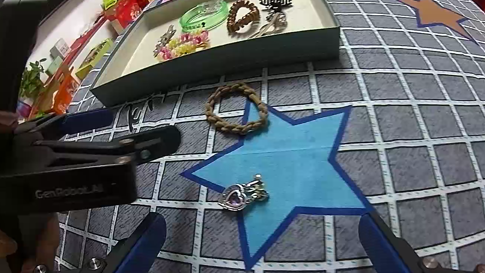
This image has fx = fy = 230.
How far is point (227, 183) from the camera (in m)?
0.158
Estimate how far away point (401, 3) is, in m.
0.242
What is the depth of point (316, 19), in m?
0.240
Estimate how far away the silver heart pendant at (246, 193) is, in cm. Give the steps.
Physical span ≈ 3.3 cm
Edges: (219, 205), (264, 186)
Span in pixels = √((264 - 219)² + (205 - 186)²) = 49 px
Distance = focal length · physical span / span in pixels = 230 · 3.3 / 49 = 15.5 cm
